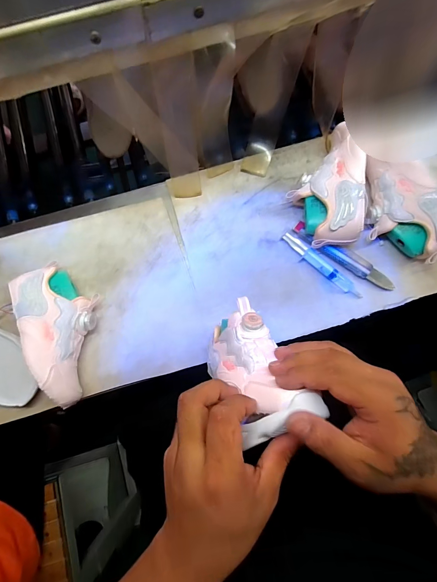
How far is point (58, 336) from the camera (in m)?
0.373
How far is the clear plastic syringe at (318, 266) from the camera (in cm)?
44.6
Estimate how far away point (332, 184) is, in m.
0.406
